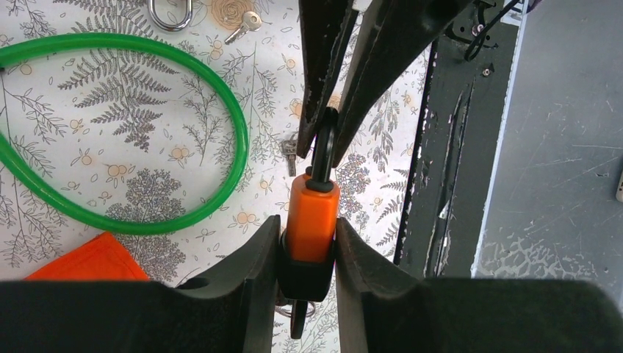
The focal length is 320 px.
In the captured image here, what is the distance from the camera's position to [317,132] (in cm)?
12.0

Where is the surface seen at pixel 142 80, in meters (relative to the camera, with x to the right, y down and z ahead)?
(-0.163, -0.095, 0.299)

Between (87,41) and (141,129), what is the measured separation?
84mm

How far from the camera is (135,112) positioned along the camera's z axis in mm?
301

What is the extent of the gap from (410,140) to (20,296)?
1.291 ft

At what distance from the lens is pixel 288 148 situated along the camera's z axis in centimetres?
34.7

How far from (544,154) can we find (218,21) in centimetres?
46.9

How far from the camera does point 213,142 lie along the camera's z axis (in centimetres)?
32.5

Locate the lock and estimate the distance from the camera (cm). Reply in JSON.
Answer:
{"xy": [311, 209], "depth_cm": 11.5}

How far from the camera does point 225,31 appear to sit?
0.315 m

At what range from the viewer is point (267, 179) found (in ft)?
1.136

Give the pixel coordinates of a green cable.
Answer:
(223,93)

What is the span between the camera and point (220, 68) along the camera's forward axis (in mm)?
318

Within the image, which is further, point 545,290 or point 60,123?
point 60,123

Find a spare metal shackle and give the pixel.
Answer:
(170, 11)

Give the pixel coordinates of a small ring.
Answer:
[286,311]

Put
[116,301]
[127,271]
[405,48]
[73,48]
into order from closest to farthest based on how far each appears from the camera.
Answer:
[116,301] → [405,48] → [73,48] → [127,271]

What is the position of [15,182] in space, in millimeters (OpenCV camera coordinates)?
(-267, 2, 281)

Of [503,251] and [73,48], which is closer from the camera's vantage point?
[73,48]

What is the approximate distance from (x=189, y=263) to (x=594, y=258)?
24.68 inches

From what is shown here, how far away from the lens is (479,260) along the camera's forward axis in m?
0.445
